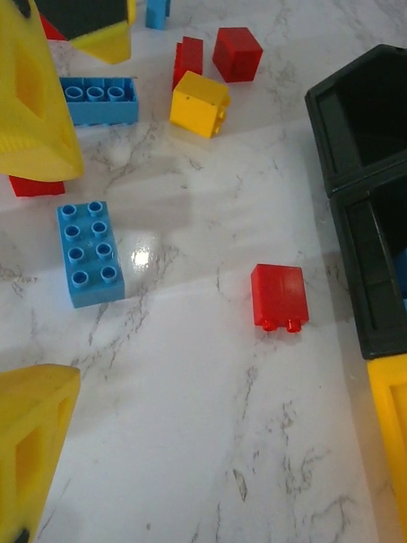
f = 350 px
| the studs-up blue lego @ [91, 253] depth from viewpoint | 0.211m. |
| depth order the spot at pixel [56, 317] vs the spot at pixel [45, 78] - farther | The spot at pixel [56, 317]. |
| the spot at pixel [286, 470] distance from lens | 0.193m. |
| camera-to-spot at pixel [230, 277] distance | 0.244m. |
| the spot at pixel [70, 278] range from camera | 0.200m. |
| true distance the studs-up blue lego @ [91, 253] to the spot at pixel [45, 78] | 0.148m. |
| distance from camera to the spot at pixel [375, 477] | 0.200m. |
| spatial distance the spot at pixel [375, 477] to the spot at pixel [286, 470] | 0.053m. |
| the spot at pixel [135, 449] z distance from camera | 0.183m. |
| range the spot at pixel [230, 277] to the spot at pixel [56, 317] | 0.115m. |
